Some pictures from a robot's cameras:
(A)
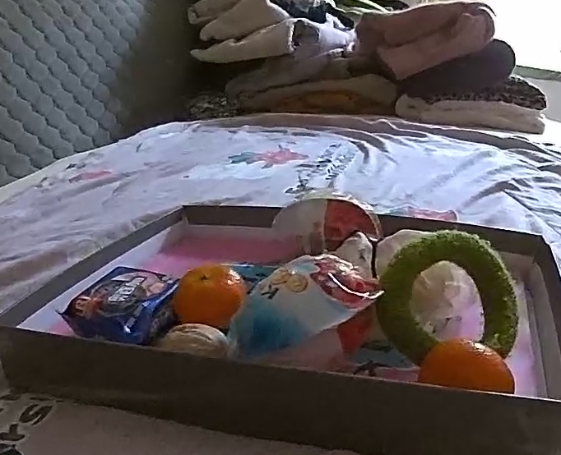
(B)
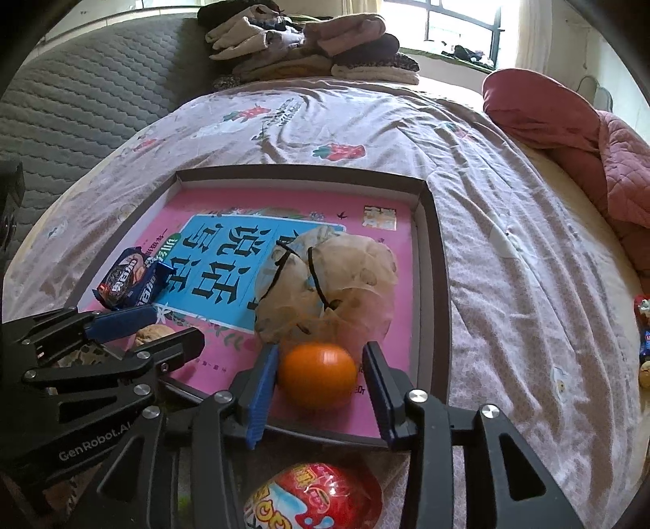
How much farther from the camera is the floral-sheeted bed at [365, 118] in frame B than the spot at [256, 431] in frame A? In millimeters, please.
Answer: 193 millimetres
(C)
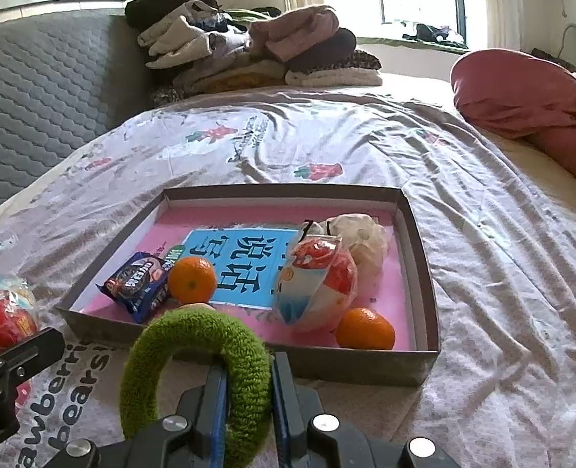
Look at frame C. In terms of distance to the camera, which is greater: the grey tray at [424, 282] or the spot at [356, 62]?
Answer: the spot at [356, 62]
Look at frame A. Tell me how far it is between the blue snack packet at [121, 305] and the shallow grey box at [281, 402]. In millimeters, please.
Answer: 122 millimetres
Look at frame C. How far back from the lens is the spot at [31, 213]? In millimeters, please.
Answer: 445 millimetres
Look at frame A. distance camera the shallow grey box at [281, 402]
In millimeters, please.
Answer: 186 millimetres
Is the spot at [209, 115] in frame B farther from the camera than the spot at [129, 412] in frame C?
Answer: yes
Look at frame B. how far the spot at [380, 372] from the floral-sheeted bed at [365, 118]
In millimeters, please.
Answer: 458 millimetres
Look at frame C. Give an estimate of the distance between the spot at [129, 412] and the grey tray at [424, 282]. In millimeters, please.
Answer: 216 millimetres
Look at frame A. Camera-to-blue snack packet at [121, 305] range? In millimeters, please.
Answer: 267 millimetres
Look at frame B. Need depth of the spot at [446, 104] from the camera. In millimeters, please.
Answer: 465 millimetres
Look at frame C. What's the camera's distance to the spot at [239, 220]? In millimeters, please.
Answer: 362 millimetres
